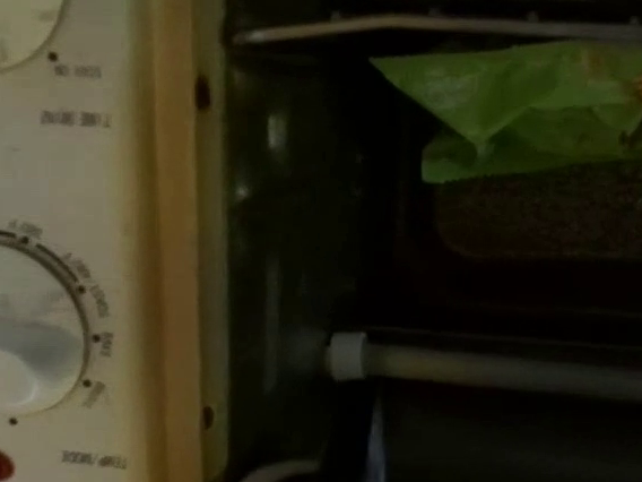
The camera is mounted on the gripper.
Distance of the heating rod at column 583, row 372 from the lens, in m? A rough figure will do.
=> Close to 0.27 meters.
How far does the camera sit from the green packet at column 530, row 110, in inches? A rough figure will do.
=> The depth is 9 inches.
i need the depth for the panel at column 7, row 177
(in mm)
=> Around 192 millimeters.
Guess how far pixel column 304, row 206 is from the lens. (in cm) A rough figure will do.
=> Roughly 26 centimeters from the viewpoint.
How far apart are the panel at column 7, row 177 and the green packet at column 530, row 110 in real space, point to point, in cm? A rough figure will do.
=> The distance is about 14 centimeters.
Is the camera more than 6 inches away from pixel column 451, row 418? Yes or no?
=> Yes.
